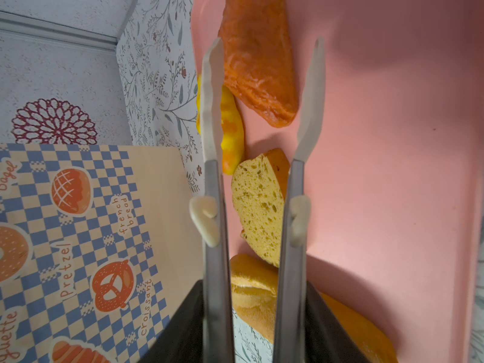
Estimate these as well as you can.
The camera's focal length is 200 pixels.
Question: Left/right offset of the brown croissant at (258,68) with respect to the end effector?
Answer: 0.6 cm right

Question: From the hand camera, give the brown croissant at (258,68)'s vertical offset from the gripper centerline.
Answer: 8.7 cm up

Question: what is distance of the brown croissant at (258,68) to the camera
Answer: 16.5 cm

